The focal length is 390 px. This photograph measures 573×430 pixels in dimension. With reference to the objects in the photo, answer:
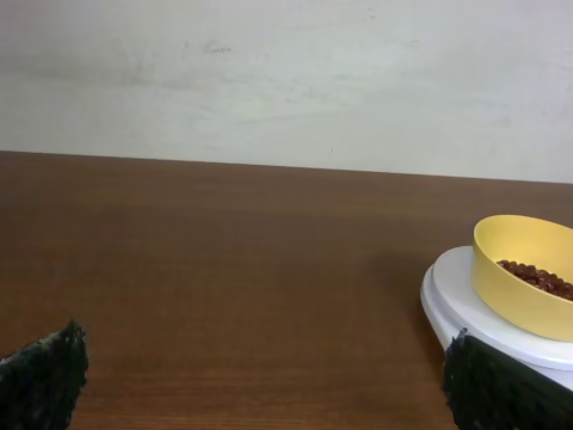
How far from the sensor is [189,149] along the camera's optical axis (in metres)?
0.606

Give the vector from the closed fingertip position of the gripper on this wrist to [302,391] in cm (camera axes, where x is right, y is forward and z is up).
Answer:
(1.6, 18.3, -9.3)

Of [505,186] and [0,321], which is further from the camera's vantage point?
[505,186]

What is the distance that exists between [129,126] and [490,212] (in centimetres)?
54.4

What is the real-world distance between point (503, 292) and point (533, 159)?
466 mm

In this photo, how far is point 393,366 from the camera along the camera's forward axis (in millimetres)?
306

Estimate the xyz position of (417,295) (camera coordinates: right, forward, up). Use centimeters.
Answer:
(12.7, 38.3, -7.9)

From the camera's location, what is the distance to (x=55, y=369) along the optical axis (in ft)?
0.263

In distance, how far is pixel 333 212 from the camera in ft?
1.691

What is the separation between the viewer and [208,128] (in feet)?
1.940

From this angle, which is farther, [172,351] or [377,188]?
[377,188]

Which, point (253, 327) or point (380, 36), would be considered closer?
point (253, 327)

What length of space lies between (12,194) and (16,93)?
0.168 meters

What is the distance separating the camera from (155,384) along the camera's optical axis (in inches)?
10.65

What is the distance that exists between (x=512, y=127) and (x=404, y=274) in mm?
376

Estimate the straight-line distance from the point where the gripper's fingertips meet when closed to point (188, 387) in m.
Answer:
0.208

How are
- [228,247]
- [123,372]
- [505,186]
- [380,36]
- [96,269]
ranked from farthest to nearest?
[505,186] → [380,36] → [228,247] → [96,269] → [123,372]

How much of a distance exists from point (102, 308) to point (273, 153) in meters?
0.370

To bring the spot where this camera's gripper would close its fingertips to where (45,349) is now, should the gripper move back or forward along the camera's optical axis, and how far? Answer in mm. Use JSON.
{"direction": "back", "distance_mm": 17}

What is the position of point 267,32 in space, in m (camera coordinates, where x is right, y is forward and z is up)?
(-0.026, 0.529, 0.249)

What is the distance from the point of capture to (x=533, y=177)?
675 mm

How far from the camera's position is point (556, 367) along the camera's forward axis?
285 mm

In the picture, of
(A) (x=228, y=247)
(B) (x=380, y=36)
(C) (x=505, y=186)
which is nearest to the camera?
(A) (x=228, y=247)

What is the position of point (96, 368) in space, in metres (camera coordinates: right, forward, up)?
(-0.139, 0.276, -0.112)

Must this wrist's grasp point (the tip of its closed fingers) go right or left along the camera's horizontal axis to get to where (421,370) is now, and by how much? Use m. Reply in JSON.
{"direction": "right", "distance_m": 0.110}

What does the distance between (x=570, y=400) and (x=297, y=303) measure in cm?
30.0

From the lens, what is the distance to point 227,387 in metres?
0.275
